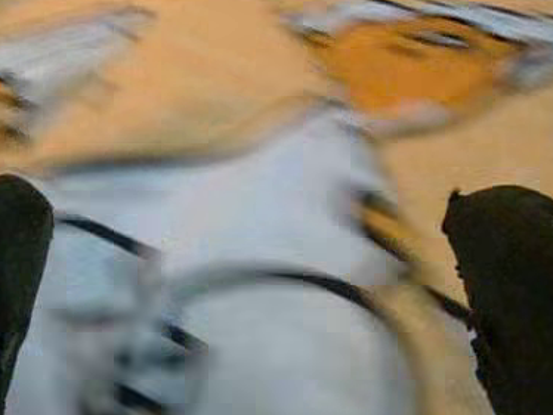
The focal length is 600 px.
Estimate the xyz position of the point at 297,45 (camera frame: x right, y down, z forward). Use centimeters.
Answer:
(1.0, -8.5, 31.1)

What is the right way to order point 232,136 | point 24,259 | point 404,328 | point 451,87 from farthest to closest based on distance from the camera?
1. point 451,87
2. point 232,136
3. point 404,328
4. point 24,259

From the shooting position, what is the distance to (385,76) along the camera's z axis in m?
0.345

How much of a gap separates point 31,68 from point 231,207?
18.8 cm

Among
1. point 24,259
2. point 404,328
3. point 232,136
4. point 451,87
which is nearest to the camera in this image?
point 24,259

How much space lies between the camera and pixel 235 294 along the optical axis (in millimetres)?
236

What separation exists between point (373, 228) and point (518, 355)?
0.149 m

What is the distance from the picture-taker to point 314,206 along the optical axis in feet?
0.809

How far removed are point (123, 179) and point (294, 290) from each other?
0.308ft

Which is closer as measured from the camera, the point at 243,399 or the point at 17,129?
the point at 243,399

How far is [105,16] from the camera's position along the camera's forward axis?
1.313ft

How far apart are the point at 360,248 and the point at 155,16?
0.780 ft

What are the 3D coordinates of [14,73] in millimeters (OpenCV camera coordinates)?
(-163, -83, 352)

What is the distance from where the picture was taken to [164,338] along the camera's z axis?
9.24 inches

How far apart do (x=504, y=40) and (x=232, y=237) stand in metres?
0.223

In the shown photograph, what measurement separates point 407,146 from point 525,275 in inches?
8.87

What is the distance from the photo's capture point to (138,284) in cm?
24.3

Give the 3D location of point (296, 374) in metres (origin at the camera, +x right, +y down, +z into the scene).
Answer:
(0.006, 0.060, 0.224)

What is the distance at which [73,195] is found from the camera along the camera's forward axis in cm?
25.9

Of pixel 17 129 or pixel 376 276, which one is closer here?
pixel 376 276

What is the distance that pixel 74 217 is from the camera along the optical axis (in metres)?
0.253

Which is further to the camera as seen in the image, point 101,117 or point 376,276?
point 101,117

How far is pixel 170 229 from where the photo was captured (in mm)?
254
